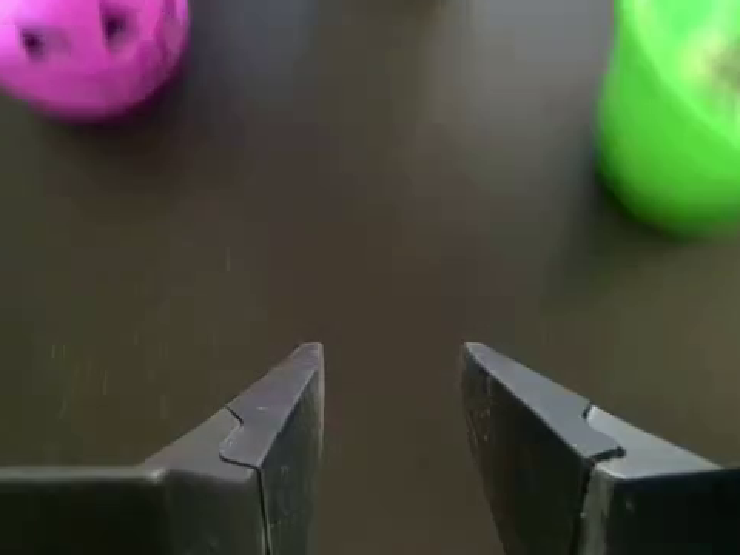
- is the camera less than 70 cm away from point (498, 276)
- Yep
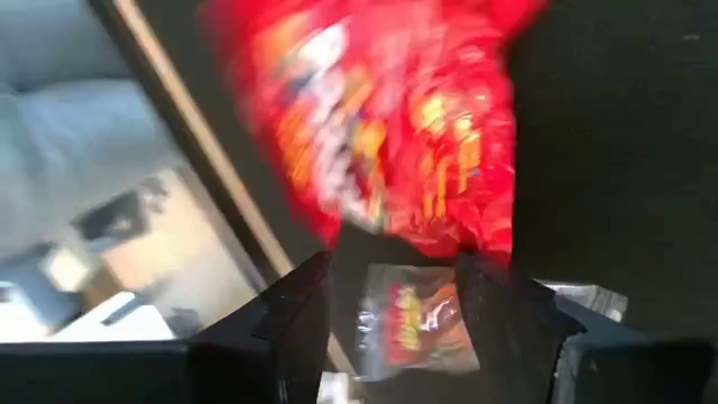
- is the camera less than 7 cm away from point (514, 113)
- Nope
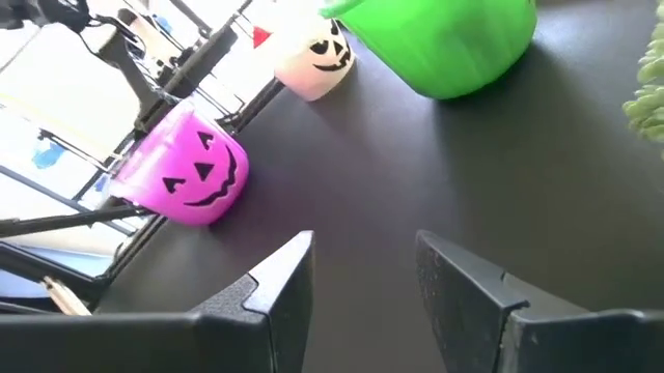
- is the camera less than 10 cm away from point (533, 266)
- Nope
